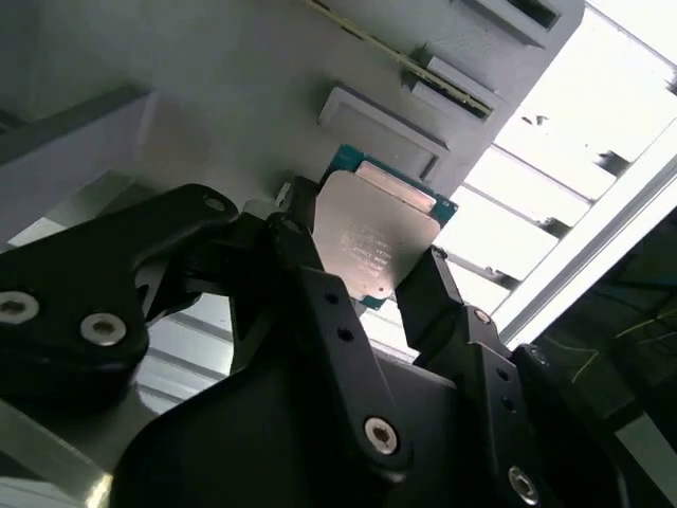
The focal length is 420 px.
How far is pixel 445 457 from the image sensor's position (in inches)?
2.85

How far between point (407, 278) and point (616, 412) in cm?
178.5

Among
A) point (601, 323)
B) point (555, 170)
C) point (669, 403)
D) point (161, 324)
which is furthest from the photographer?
point (601, 323)

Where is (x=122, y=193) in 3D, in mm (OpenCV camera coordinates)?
(-108, -29, 208)

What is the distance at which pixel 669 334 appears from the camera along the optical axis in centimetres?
128.9

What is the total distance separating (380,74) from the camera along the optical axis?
177mm

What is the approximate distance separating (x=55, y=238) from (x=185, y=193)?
0.035 m

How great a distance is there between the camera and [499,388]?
87 millimetres

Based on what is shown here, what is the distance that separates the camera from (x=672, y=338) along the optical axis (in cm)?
129.7

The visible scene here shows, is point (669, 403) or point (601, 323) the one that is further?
point (601, 323)

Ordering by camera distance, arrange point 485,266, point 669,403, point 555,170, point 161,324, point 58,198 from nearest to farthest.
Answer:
point 58,198 < point 555,170 < point 485,266 < point 161,324 < point 669,403

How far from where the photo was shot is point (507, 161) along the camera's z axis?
0.202 metres

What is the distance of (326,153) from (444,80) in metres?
0.063

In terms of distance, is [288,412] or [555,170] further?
[555,170]

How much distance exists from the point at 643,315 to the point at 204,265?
150.2cm

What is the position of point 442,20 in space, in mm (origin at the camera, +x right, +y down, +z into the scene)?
(42, -92, 165)

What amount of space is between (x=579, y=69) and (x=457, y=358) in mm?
150

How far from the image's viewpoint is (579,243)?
223 millimetres

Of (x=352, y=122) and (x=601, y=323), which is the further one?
(x=601, y=323)

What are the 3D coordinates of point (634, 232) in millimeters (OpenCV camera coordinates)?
(156, -10, 217)

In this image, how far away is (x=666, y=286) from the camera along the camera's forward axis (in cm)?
117.3

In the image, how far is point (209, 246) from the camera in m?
0.100

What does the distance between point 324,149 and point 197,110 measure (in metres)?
0.060
